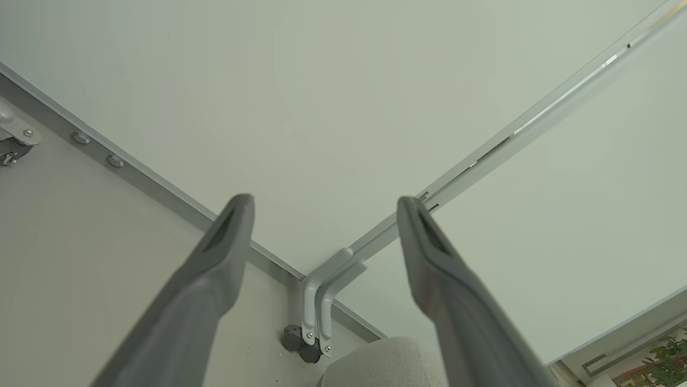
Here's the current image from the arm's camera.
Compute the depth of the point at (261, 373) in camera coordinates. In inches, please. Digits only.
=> 30.5
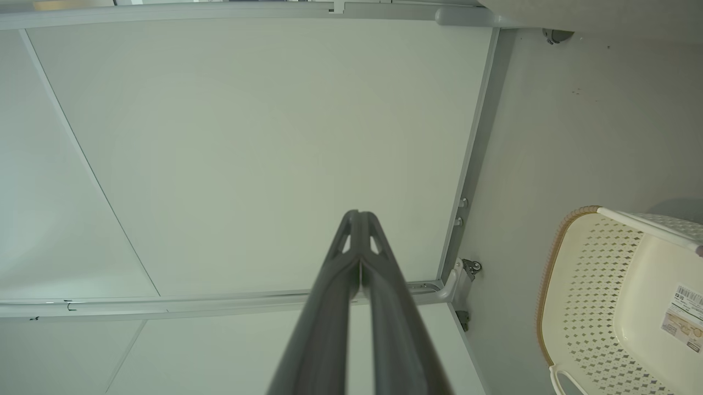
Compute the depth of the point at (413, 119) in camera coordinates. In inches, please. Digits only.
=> 31.2
